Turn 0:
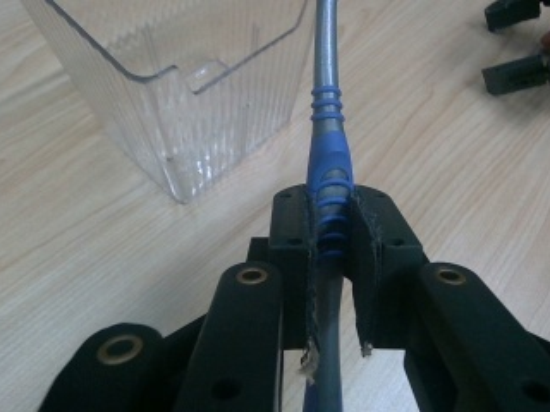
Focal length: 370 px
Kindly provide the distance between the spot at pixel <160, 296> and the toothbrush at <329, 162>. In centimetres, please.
13.3
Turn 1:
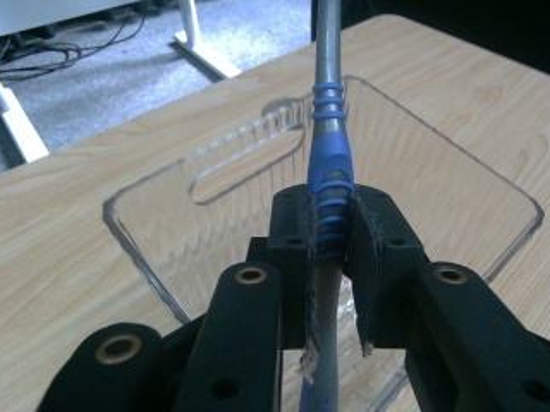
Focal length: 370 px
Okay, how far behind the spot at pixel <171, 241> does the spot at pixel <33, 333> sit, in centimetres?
6.8
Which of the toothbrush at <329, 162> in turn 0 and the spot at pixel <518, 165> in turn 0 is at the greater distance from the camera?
spot at pixel <518, 165> in turn 0
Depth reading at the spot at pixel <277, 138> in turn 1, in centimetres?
14.4
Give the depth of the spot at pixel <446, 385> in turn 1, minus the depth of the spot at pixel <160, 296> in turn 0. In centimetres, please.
-13.7
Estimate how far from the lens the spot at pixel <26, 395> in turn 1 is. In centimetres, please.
18.4
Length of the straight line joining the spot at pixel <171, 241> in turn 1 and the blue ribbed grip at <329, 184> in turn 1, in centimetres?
6.4
